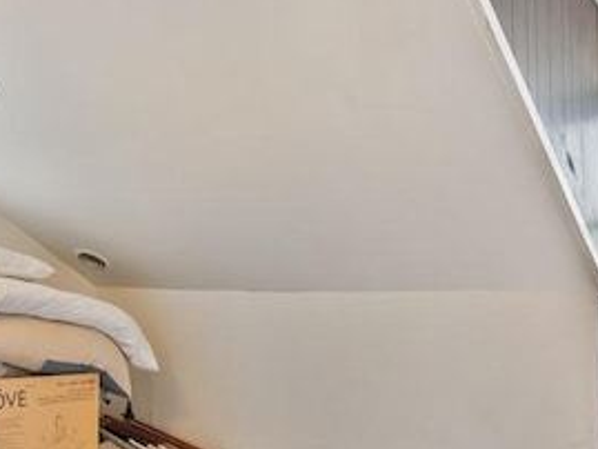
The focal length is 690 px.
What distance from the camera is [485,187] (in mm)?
2513

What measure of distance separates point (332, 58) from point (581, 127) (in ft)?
3.98

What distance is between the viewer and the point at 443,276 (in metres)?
2.97

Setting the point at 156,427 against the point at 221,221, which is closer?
the point at 221,221

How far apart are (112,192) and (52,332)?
0.69 m

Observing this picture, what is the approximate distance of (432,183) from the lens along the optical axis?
2543mm

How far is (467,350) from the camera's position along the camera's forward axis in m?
2.99

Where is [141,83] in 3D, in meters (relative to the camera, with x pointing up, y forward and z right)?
(0.49, 2.44, -0.56)

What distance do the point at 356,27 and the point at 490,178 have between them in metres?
0.73

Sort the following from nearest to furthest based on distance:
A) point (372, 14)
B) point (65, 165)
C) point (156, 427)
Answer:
point (372, 14) < point (65, 165) < point (156, 427)

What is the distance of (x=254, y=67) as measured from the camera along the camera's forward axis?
2.27m

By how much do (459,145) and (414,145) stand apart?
0.14m

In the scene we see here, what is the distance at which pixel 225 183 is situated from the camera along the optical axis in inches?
110

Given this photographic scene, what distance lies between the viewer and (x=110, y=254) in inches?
142

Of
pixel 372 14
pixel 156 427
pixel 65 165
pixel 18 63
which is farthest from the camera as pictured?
pixel 156 427

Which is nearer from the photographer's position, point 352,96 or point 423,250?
point 352,96

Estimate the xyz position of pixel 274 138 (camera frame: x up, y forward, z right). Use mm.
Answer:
(292, 2510, -99)

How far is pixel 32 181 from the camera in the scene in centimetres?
313

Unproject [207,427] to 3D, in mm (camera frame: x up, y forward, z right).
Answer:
(-1089, 3567, -488)

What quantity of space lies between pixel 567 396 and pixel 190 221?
1683 mm

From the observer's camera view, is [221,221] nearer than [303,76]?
No

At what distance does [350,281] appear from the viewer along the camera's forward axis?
315 cm

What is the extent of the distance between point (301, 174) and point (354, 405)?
1.18 meters
